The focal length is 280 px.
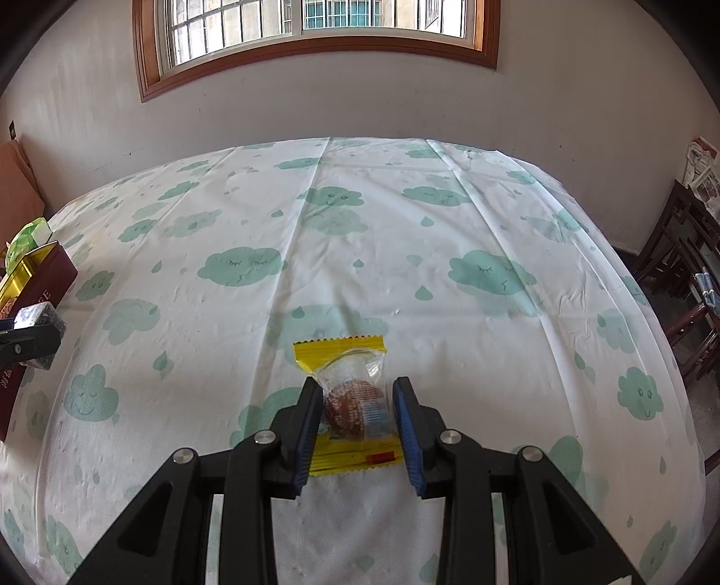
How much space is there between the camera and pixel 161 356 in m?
0.140

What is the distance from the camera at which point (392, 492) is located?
0.323ft

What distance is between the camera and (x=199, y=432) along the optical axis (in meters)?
0.113

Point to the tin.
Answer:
(40, 269)

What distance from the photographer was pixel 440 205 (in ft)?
0.811

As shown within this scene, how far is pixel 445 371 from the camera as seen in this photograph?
0.136 m

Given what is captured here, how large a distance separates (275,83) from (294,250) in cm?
104.6

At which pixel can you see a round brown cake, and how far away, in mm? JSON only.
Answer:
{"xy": [348, 405], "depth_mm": 102}

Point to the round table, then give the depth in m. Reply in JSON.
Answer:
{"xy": [405, 251], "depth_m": 0.198}

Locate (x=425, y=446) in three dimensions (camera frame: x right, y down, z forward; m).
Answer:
(0.021, 0.039, 0.071)

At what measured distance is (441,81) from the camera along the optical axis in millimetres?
735

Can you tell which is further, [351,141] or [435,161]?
[351,141]

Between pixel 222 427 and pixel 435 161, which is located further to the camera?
pixel 435 161

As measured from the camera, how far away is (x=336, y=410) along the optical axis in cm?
10.2

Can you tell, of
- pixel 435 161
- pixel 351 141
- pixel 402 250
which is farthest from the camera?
pixel 351 141

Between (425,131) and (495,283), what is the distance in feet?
3.330

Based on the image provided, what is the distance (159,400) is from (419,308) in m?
0.163

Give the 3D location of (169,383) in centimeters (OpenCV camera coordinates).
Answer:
(-10.5, 4.1, 12.9)

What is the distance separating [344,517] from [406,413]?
54 mm

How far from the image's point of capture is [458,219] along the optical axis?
0.232 metres
